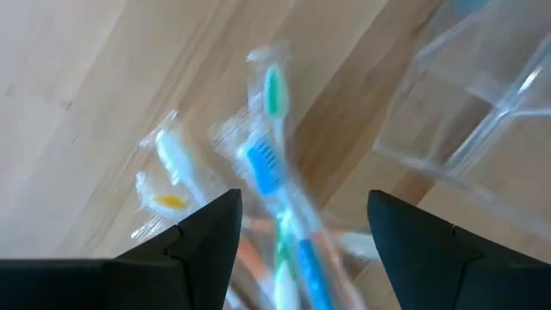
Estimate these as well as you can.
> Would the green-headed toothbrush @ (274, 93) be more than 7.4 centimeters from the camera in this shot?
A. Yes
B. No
A
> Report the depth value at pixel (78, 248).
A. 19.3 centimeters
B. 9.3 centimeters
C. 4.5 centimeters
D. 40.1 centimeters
A
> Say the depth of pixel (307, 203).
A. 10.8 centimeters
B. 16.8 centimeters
B
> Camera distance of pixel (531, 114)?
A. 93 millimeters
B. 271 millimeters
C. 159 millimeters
C
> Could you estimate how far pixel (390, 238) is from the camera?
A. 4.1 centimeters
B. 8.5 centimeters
B
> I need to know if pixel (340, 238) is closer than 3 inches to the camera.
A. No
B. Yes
A
